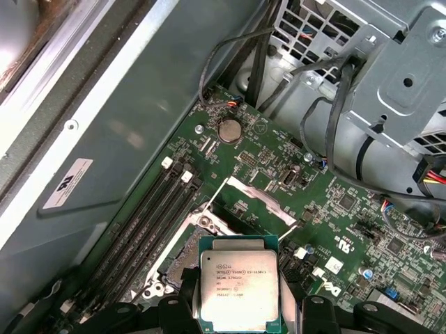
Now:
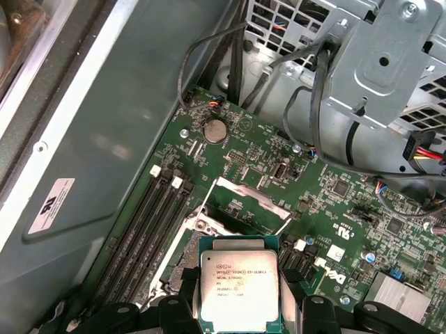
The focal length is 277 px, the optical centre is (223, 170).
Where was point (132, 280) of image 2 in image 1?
[130, 268]
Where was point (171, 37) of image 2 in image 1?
[201, 33]
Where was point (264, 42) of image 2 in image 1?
[288, 49]
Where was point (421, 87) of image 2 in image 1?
[439, 112]
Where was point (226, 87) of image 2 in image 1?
[245, 88]
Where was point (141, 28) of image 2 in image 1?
[178, 21]
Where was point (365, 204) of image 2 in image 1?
[369, 220]
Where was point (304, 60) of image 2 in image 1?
[325, 72]
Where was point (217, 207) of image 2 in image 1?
[223, 205]
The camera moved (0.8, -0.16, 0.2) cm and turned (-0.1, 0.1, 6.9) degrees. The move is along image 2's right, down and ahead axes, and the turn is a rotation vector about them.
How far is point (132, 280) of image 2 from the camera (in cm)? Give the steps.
Match in image 1: (130, 268)
Lens distortion: small
Corrected for the turn = (130, 268) rotated by (0.1, -0.1, -6.9) degrees = (142, 278)
Parallax in x = 142 − 132 = 10 px
Pixels from centre = 142 − 223 = -81 px
Depth = (focal length × move right − pixels from centre × move ahead) ÷ parallax = (277 × 0.8 − (-81) × 0.2) ÷ 10 = (221.6 − (-16.2)) ÷ 10 = 237.8 ÷ 10 = 23.8 cm
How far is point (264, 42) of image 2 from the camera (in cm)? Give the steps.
Match in image 1: (288, 49)
Lens distortion: small
Corrected for the turn = (288, 49) rotated by (0.1, -0.1, -6.9) degrees = (273, 42)
Parallax in x = 273 − 264 = 9 px, too small to triangulate
Depth ≈ 24.8 cm
